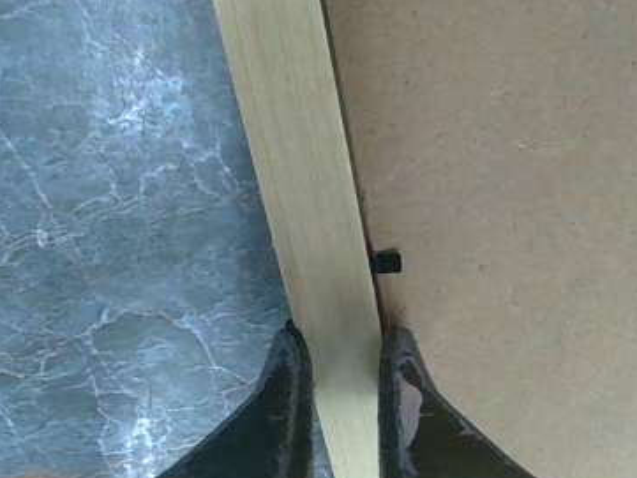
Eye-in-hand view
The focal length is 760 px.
Estimate the distance between the camera and the surface at (41,67). 13.0 cm
Estimate the distance between the camera and the surface at (117,64). 13.0 cm
Estimate the distance between the camera and the surface at (330,445). 8.9 cm
Estimate the distance between the camera and the surface at (25,258). 14.8 cm
Estimate the distance between the camera and the surface at (318,350). 13.8 cm
Estimate the distance between the camera and the surface at (472,216). 14.2 cm
